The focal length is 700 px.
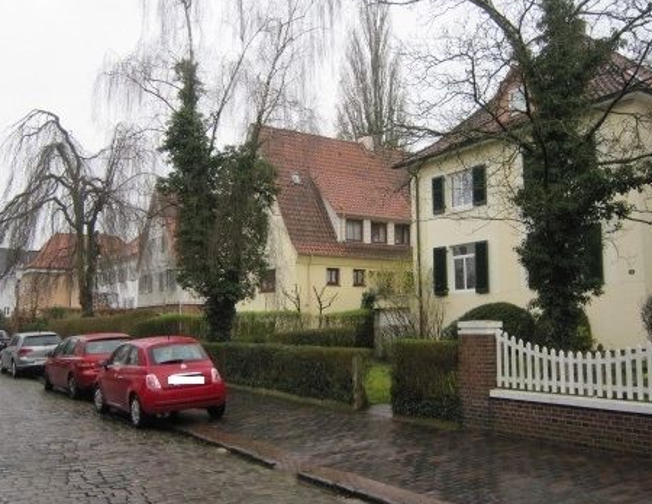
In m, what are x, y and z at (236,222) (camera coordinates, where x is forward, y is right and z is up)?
(19.33, -2.44, 0.81)

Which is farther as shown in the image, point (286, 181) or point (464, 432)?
point (286, 181)

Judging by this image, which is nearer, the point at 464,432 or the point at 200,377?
the point at 464,432

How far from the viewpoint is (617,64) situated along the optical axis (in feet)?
37.4

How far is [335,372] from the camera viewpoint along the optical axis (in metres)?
14.0

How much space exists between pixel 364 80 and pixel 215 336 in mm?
27073

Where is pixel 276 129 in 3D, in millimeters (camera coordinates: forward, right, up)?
(19785, -1402, 3433)

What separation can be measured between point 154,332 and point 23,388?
712cm

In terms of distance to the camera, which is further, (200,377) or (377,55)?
(377,55)

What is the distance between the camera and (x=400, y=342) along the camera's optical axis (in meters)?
12.3

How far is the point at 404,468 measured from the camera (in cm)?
862

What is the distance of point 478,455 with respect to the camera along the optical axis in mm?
9177

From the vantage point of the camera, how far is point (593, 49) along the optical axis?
1132cm

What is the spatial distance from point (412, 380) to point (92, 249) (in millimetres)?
20348

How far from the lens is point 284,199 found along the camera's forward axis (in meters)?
33.9

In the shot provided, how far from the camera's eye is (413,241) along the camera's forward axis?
28518 millimetres

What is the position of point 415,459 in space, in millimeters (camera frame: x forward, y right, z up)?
(9098, 1154, -2694)

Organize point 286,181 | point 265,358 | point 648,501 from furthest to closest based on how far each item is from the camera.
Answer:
point 286,181, point 265,358, point 648,501

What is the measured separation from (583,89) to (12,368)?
21.6 m

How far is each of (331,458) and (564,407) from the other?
3254 millimetres

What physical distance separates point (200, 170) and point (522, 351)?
12434mm

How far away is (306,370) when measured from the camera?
14942 mm

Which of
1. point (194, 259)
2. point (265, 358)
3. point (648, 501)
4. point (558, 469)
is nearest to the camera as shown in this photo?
point (648, 501)
